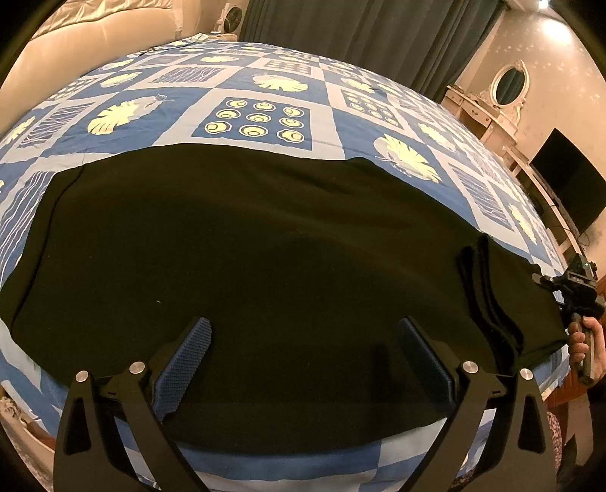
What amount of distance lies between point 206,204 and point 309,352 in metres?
0.105

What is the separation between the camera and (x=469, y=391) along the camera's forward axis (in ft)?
0.155

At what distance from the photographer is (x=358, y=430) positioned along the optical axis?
96mm

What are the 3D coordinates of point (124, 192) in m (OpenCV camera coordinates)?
(-0.125, -0.043, 0.123)

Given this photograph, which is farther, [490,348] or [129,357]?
[490,348]

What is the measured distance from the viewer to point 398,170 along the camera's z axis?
0.284m

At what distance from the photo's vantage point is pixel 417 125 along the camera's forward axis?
0.511 metres

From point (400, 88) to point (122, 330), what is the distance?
1.497 m

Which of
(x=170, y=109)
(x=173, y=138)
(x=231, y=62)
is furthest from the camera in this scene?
(x=231, y=62)

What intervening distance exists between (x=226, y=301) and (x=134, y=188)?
10.7 centimetres

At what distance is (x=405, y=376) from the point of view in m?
0.114

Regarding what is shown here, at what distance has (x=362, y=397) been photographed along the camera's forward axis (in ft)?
0.343

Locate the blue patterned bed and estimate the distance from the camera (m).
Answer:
(265,94), 0.349 m

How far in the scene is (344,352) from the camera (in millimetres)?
113

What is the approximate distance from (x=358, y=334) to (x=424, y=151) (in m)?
0.422

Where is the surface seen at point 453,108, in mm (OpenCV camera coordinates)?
(1873, -1813, 2028)

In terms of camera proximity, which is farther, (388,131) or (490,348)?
(388,131)

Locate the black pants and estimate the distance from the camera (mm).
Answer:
[265,245], 131 mm

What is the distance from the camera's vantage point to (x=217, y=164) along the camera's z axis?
15.9 cm
